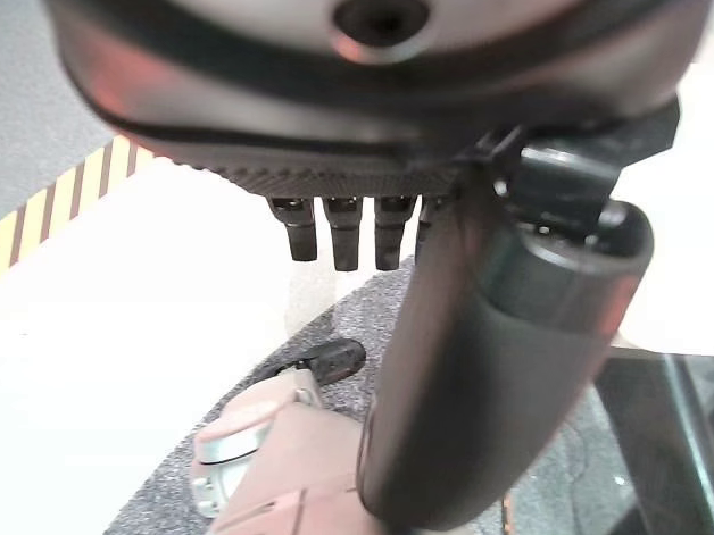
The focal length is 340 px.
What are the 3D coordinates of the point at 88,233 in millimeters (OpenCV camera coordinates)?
(-487, -61, 640)

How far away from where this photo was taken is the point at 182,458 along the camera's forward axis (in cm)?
56.9

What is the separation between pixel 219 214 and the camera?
2.179 feet

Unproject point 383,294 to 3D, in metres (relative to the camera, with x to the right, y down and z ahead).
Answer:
(0.051, 0.053, 0.641)

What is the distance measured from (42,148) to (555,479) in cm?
113.3

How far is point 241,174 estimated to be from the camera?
0.239ft

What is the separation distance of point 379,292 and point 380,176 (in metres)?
0.577

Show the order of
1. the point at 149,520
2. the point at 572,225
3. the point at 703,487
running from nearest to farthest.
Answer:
the point at 572,225, the point at 703,487, the point at 149,520

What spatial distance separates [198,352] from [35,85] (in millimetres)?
610

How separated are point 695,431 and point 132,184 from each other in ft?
2.900

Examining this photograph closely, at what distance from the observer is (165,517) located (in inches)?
21.41

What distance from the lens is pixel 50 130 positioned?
66.7 centimetres

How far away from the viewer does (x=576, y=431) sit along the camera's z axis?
61.6 cm

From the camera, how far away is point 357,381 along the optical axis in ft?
2.002

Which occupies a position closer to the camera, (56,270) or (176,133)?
(176,133)

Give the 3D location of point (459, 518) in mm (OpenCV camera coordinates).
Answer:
(28, 69, 90)

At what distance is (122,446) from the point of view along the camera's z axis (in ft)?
1.854

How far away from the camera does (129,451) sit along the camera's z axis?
564 millimetres

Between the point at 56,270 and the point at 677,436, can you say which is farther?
the point at 56,270

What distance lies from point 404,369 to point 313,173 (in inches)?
2.04

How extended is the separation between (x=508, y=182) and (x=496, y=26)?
0.89 inches

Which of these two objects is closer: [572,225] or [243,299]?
[572,225]

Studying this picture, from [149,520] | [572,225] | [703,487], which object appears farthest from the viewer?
[149,520]
